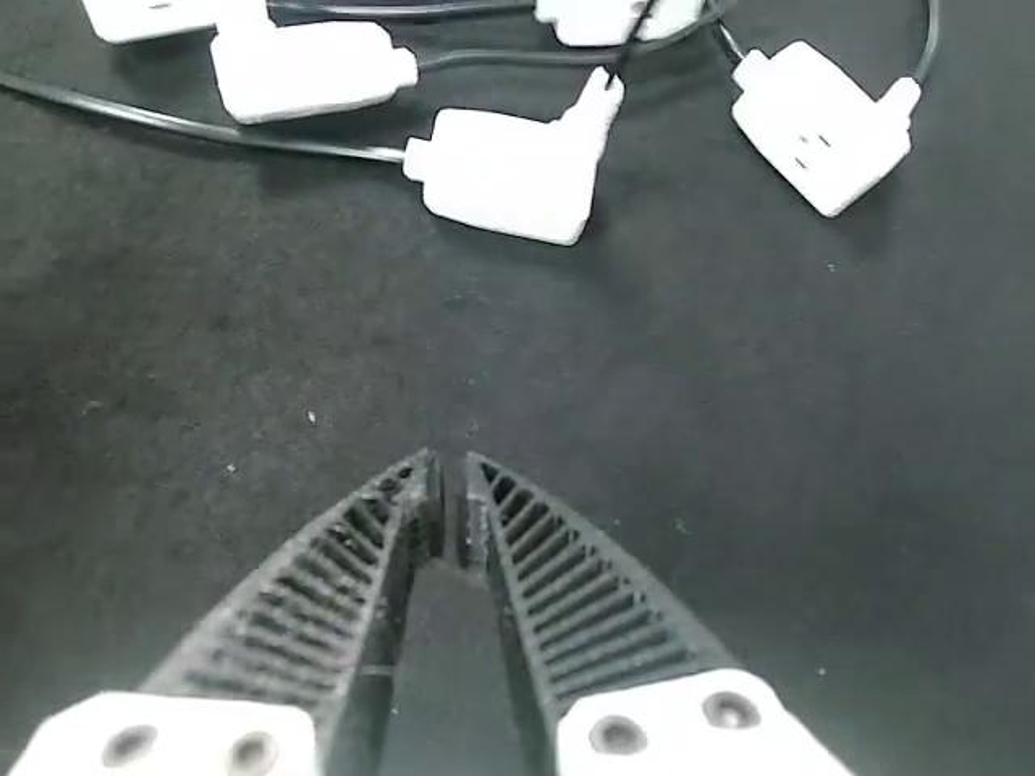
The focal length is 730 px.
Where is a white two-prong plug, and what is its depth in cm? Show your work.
Location: (317, 68)
Edge pixels: (214, 65), (390, 41)
Apparent size = sqrt((390 - 214)^2 + (65 - 41)^2) = 178 px
Actual size: about 5.1 cm
Depth = focal length * actual size / apparent size = 730 * 5.1 / 178 = 20.9 cm
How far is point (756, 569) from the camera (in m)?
0.21
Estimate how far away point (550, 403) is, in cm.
21.7
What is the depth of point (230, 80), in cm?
21.2
